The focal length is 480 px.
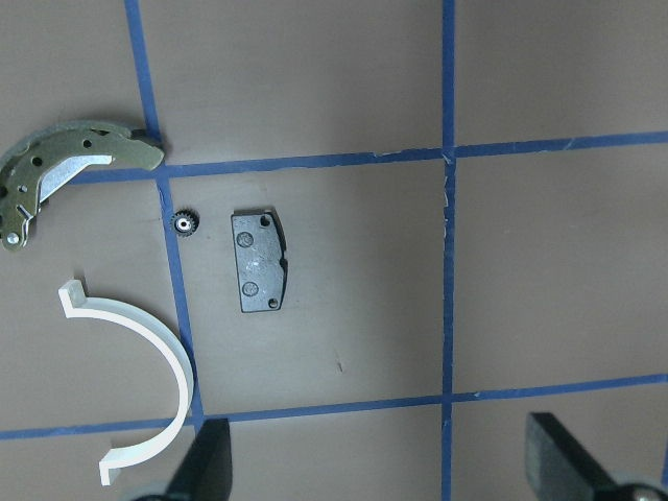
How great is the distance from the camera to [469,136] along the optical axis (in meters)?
0.406

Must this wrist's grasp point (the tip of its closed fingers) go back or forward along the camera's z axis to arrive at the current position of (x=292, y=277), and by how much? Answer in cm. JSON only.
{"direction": "forward", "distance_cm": 27.2}

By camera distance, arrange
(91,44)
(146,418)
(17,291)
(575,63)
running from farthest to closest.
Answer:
(146,418), (17,291), (575,63), (91,44)

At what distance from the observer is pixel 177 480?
112 mm

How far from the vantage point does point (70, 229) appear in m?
0.408

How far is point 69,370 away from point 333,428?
0.253 meters

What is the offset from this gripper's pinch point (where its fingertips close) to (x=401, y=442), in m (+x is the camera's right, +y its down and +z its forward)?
(0.053, 0.134, 0.328)

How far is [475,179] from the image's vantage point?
0.417 m

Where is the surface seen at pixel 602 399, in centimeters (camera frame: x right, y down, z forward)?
(26.9, 14.8, 48.8)

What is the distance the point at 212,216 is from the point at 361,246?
131mm

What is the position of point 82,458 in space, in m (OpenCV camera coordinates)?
(-0.248, 0.201, 0.471)

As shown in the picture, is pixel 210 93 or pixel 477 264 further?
pixel 477 264

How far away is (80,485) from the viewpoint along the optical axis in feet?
1.573

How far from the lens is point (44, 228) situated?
0.406 metres

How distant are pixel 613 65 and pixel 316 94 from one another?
24.5 centimetres

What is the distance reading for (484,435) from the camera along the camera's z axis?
0.492 metres

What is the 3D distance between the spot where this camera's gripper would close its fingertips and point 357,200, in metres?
0.275

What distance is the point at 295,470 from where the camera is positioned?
19.28 inches

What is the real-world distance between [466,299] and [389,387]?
0.114 metres

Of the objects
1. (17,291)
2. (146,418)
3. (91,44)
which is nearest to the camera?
(91,44)

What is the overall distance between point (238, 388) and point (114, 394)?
0.378 feet

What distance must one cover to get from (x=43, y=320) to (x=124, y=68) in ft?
0.759

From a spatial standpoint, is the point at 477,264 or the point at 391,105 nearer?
the point at 391,105

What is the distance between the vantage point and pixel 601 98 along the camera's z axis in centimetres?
40.4

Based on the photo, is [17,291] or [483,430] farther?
[483,430]

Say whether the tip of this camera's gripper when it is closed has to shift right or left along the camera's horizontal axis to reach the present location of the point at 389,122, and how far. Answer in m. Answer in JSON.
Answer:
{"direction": "right", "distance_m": 0.031}

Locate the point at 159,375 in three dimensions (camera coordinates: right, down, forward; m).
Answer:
(-0.165, 0.114, 0.450)
